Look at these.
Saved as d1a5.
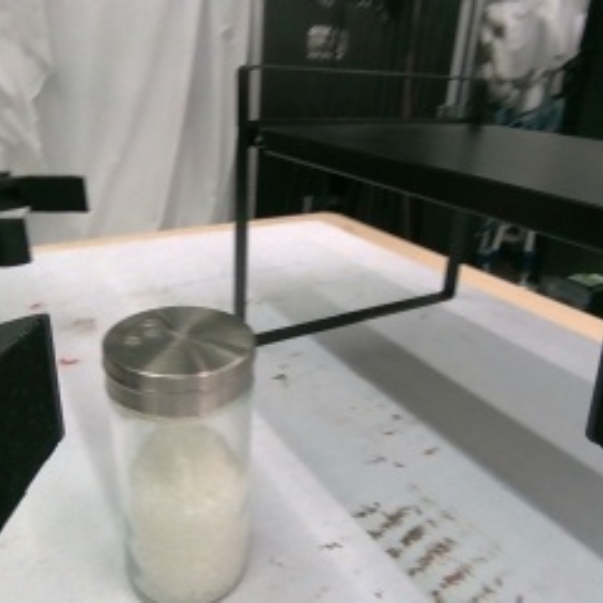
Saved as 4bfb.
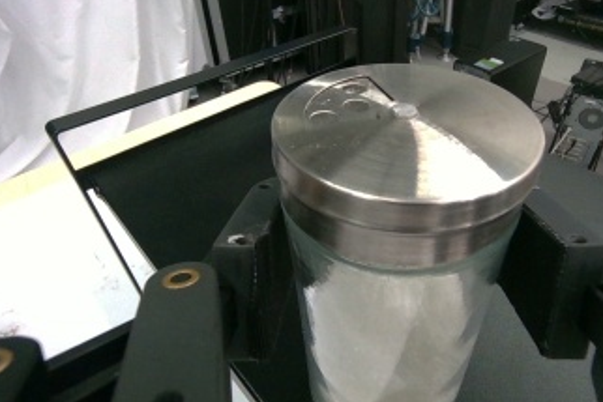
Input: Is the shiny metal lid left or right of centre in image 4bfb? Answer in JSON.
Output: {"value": "right"}
